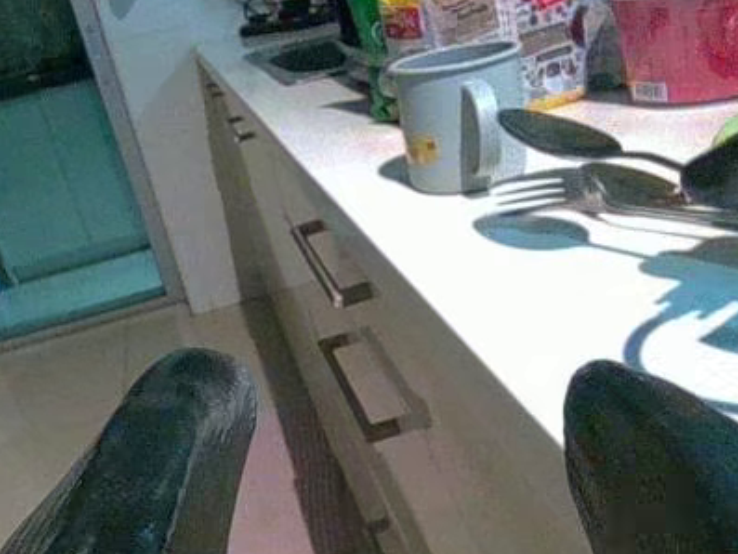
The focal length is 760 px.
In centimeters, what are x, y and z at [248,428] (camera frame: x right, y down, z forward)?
(-1.7, 2.1, 10.3)

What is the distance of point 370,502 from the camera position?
3.059 feet

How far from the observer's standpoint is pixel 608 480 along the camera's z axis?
8.8 centimetres

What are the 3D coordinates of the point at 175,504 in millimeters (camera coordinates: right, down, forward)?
(-17, 20, 66)

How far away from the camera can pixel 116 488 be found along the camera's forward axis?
6.6 cm

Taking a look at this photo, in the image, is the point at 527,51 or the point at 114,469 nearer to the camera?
the point at 114,469

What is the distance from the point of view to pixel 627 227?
38.6 centimetres

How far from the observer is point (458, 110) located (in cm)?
45.7

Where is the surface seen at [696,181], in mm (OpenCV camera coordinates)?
(128, -37, 303)

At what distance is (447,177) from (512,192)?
1.65 inches

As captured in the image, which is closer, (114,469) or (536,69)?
(114,469)

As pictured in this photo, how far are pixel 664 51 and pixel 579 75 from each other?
8.9 cm

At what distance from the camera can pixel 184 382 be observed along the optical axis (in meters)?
0.085

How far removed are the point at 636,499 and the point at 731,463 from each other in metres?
0.013

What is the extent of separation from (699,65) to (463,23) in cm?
17.2

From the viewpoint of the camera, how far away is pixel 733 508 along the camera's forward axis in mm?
66

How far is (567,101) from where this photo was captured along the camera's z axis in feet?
2.098

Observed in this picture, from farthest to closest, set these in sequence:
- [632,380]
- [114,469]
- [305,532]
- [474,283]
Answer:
[305,532] > [474,283] > [632,380] > [114,469]

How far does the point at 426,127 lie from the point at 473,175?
4.2 cm

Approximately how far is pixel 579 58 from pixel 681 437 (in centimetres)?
60.5

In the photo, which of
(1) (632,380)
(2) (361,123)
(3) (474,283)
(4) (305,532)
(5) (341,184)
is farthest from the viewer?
(4) (305,532)

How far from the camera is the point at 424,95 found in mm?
465
